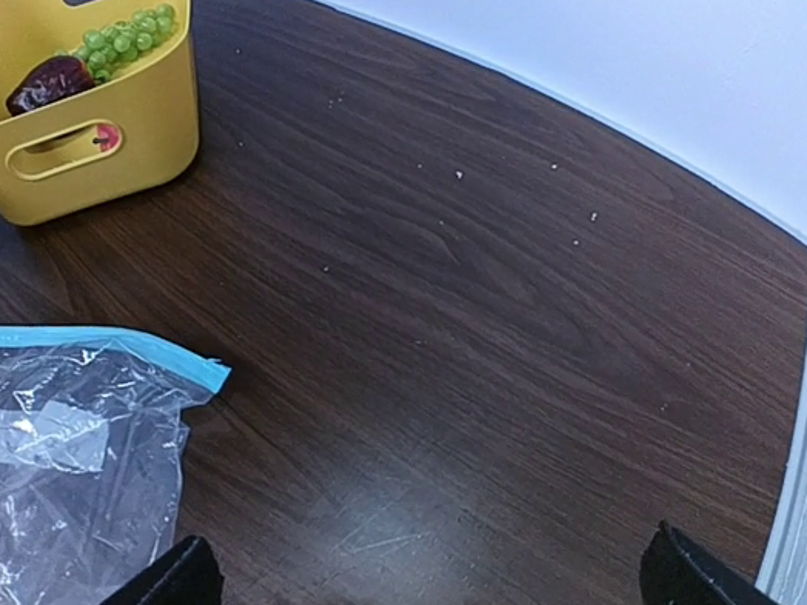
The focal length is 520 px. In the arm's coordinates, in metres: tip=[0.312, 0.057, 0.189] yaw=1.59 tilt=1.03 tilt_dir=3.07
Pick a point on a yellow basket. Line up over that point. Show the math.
Yellow basket: at (117, 139)
Where the gripper would land: (388, 594)
Gap right in the picture ≈ -0.197 m
Gap up in the picture ≈ 0.254 m
Picture right, in the arm's axes = (cos(yaw), sin(yaw)) = (cos(1.59), sin(1.59)) = (-0.019, 1.000)
Picture up, in the arm's axes = (-sin(yaw), cos(yaw)) = (-1.000, -0.019)
Move = gap right × picture right + gap up × picture up = -0.197 × (-0.019, 1.000) + 0.254 × (-1.000, -0.019) = (-0.250, -0.202) m
Target = tip + move = (0.312, 0.057) + (-0.250, -0.202) = (0.062, -0.145) m
Distance to move = √((-0.250)² + (-0.202)²) = 0.321 m
Lined up already (within 0.02 m)? 0.321 ≥ 0.02, so no
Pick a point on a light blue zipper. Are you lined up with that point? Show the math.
Light blue zipper: at (207, 371)
Where the gripper would land: (388, 594)
Gap right in the picture ≈ -0.108 m
Gap up in the picture ≈ 0.116 m
Picture right, in the arm's axes = (cos(yaw), sin(yaw)) = (cos(1.59), sin(1.59)) = (-0.019, 1.000)
Picture up, in the arm's axes = (-sin(yaw), cos(yaw)) = (-1.000, -0.019)
Move = gap right × picture right + gap up × picture up = -0.108 × (-0.019, 1.000) + 0.116 × (-1.000, -0.019) = (-0.114, -0.110) m
Target = tip + move = (0.312, 0.057) + (-0.114, -0.110) = (0.198, -0.053) m
Distance to move = √((-0.114)² + (-0.110)²) = 0.158 m
Lined up (within 0.02 m)? 0.158 ≥ 0.02, so no
